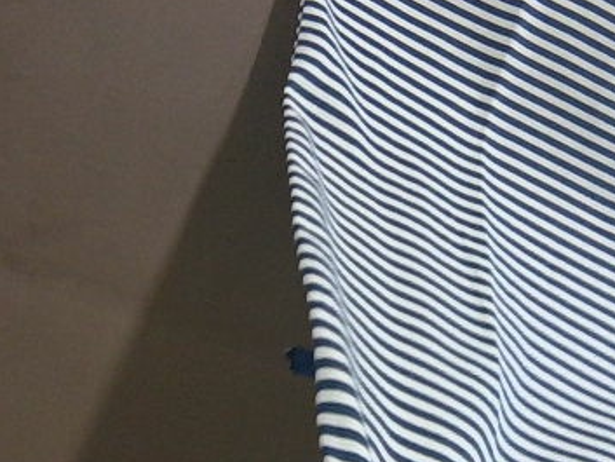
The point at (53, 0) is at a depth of 31.0 centimeters.
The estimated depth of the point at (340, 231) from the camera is 27.4 centimeters.
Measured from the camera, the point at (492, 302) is 29.0 centimeters away.
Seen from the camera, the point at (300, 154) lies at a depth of 28.5 centimeters.
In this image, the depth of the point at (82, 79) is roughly 30.9 centimeters.
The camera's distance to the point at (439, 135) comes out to 31.1 centimeters.
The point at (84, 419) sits 29.9 centimeters from the camera.
